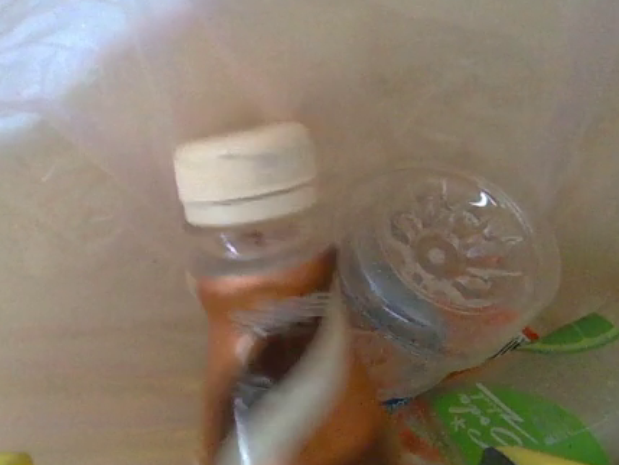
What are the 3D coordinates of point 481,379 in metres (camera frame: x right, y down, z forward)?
(0.065, 0.056, 0.220)

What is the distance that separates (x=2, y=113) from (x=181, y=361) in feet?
0.37

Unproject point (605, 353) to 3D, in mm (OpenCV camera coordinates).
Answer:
(105, 43, 211)

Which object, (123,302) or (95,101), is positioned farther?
(123,302)

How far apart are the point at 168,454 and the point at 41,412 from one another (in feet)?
0.21

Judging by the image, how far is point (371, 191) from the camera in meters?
0.18

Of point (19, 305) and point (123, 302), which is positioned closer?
point (19, 305)

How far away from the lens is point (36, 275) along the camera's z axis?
143 mm

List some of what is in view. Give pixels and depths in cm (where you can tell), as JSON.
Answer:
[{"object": "green-labelled bottle", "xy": [515, 415], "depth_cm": 20.5}, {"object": "amber bottle", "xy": [225, 337]}]

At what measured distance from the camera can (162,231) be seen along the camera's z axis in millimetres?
161

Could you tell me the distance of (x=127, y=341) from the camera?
0.589ft

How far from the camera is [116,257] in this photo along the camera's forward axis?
0.16 meters

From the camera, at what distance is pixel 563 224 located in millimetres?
196

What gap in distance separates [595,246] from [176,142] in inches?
5.77

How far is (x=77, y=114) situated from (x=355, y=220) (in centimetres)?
8.9

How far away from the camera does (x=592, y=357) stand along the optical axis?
0.694 feet

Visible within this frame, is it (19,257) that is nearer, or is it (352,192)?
(19,257)

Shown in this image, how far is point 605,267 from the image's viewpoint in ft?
0.68
